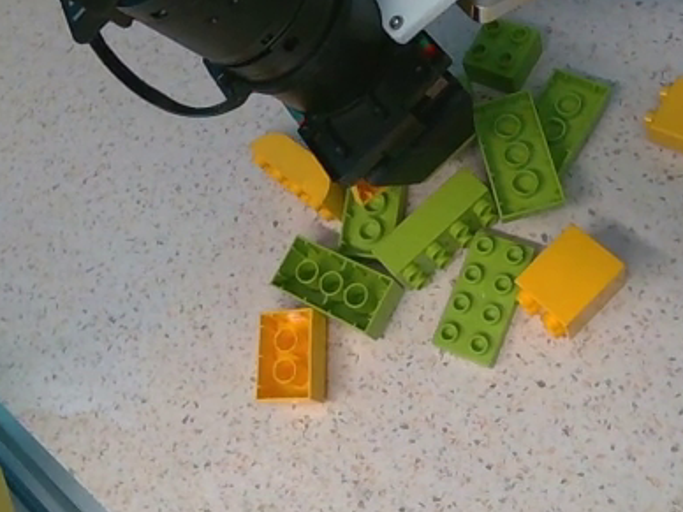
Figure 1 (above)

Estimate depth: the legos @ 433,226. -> 34.7 cm
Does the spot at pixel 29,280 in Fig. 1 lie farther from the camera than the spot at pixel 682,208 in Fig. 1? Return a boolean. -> true
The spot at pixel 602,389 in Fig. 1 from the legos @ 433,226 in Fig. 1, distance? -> 11.1 cm
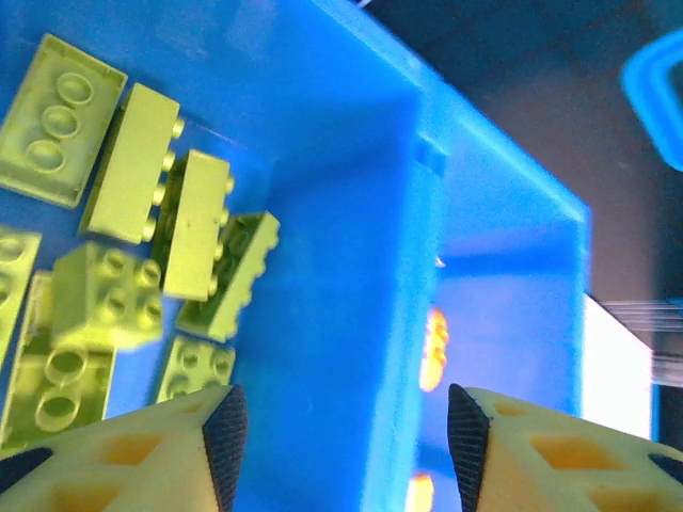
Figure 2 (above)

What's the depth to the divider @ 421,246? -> 15.5 cm
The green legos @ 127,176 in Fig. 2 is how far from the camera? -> 16.1 cm
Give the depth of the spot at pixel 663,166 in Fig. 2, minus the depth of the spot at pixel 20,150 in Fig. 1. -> -21.9 cm
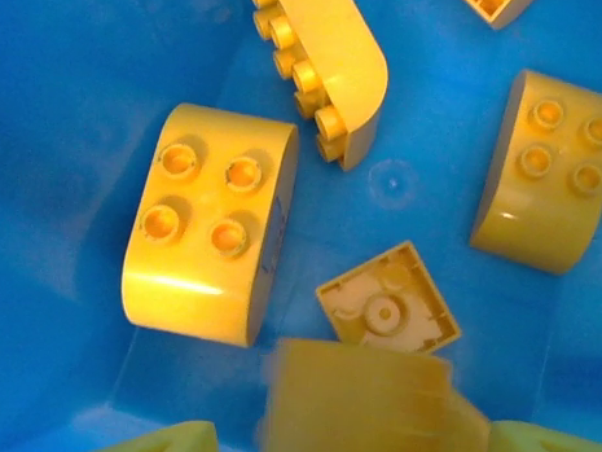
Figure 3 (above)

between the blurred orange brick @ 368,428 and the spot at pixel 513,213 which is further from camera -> the spot at pixel 513,213
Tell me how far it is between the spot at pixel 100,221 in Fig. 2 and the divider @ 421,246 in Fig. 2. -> 12.0 cm
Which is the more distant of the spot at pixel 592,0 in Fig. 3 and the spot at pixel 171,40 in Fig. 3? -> the spot at pixel 592,0 in Fig. 3
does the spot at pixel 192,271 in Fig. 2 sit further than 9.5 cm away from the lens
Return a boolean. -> true
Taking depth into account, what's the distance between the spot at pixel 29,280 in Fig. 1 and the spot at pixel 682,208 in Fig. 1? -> 40.6 cm
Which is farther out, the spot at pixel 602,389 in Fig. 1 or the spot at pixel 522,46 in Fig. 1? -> the spot at pixel 522,46 in Fig. 1
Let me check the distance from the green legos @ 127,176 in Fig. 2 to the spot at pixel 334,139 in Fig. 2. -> 9.1 cm
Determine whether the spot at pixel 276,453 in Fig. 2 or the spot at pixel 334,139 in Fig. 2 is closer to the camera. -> the spot at pixel 276,453 in Fig. 2
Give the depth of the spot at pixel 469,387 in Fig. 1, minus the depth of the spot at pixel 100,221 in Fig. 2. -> 18.9 cm
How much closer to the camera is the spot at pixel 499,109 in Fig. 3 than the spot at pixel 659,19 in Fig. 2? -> 3.2 cm
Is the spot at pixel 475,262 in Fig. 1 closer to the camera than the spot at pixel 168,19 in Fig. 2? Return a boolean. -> false
